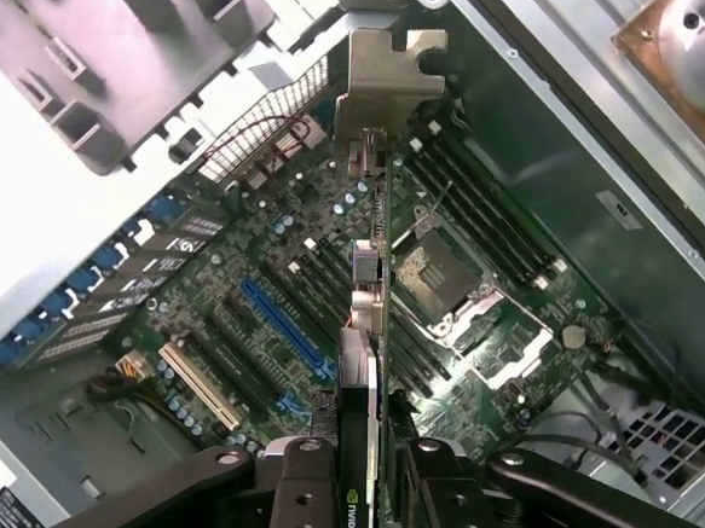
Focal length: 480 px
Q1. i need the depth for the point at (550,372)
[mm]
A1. The camera is 394 millimeters from the point at (550,372).

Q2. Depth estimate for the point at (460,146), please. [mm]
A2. I'd say 390 millimeters.

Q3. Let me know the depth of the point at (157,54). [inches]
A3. Roughly 15.6 inches from the viewpoint.

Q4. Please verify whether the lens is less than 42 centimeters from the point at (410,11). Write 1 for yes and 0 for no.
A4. 1

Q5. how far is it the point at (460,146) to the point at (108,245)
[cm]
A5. Approximately 27.2 centimeters.

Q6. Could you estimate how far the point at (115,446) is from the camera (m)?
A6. About 0.308 meters.

